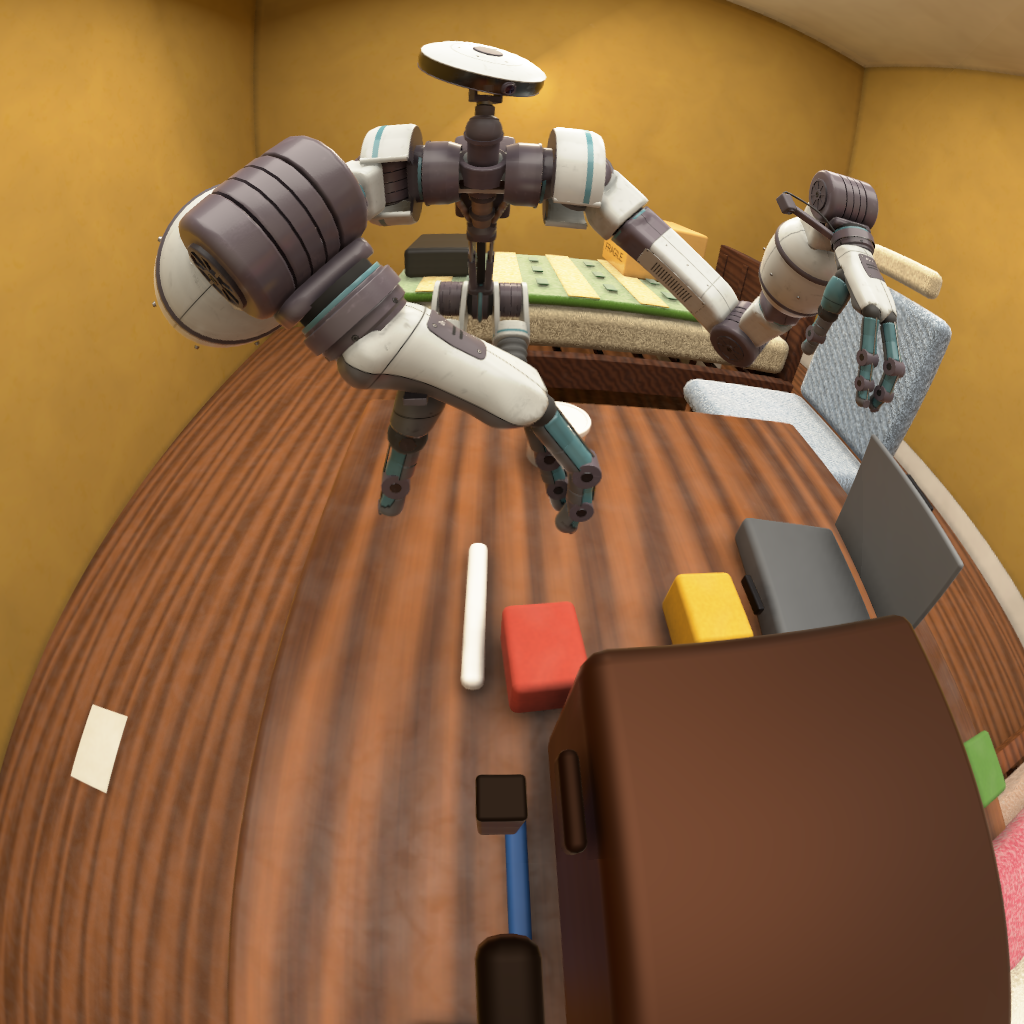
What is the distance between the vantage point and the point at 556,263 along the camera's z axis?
6.764 ft

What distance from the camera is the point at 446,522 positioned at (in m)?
0.564

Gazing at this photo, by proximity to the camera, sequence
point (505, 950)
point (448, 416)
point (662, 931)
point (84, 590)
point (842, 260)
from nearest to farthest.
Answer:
1. point (505, 950)
2. point (662, 931)
3. point (842, 260)
4. point (448, 416)
5. point (84, 590)

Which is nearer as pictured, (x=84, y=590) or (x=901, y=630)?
(x=901, y=630)

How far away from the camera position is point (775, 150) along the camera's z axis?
206.9 centimetres

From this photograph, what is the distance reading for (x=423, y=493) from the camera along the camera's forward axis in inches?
23.69

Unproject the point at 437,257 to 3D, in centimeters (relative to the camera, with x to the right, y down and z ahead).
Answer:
(-31.7, -108.3, 167.3)

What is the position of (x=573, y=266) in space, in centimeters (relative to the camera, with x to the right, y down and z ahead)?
(31.5, -125.7, 203.7)

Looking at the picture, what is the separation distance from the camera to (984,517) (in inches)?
58.51

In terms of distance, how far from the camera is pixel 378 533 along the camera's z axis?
54.3 centimetres

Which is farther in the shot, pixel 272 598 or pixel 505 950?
pixel 272 598

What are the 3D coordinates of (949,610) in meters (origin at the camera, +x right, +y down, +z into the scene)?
(2.017, 0.454, 1.317)

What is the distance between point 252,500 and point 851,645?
6.136 ft

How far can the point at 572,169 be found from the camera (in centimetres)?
66.3

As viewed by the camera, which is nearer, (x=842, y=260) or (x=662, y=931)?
(x=662, y=931)

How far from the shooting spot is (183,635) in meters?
1.128

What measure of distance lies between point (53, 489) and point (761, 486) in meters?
2.195

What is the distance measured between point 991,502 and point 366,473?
296.5 centimetres

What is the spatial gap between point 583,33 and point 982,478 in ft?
11.716

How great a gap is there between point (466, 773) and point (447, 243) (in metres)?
2.011

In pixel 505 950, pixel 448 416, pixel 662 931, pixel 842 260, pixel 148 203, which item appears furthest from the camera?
pixel 148 203

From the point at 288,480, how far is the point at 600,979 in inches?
73.71

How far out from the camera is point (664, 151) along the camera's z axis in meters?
2.198
